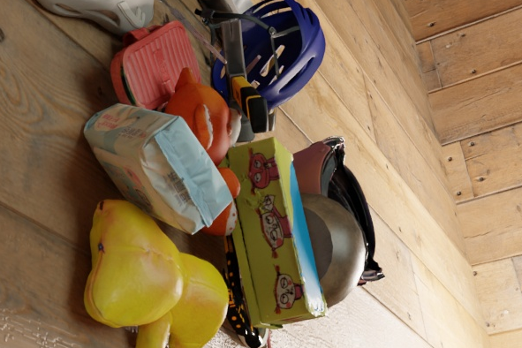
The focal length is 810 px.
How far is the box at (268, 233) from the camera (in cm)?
100.7
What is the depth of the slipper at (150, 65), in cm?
99.4
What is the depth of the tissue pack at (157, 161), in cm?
83.5
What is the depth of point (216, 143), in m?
0.897
